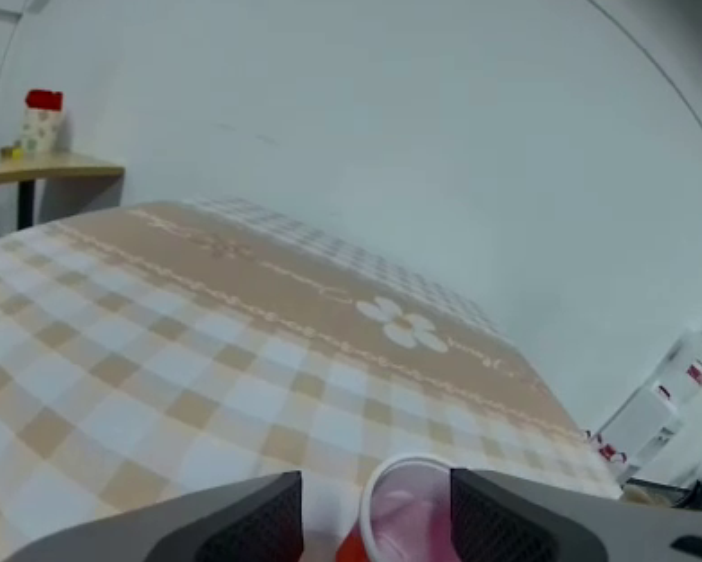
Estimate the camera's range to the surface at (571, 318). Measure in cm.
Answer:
About 96.7 centimeters from the camera.
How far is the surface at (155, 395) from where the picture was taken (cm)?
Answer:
Roughly 16.9 centimeters.
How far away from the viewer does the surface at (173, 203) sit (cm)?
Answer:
Estimated at 61.6 centimeters.
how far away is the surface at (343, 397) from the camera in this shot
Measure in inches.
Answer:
I'd estimate 9.7 inches.
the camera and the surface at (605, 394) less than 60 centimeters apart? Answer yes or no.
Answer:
No.
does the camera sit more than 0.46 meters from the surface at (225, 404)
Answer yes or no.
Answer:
No.
